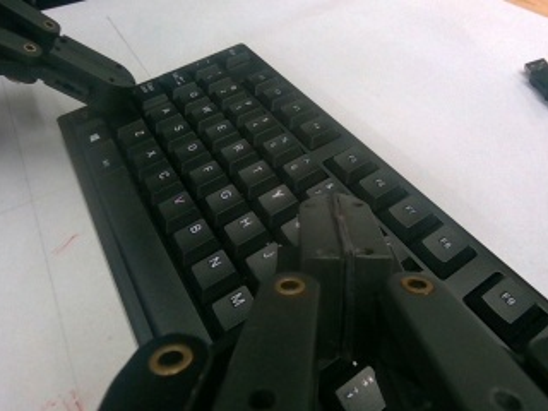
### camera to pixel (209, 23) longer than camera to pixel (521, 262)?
Yep.

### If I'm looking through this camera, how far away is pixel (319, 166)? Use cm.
Maybe 17.0 cm.

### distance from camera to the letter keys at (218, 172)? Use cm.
Its depth is about 17.6 cm.

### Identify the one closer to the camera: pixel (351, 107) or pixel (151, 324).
Pixel (151, 324), by the look of it.

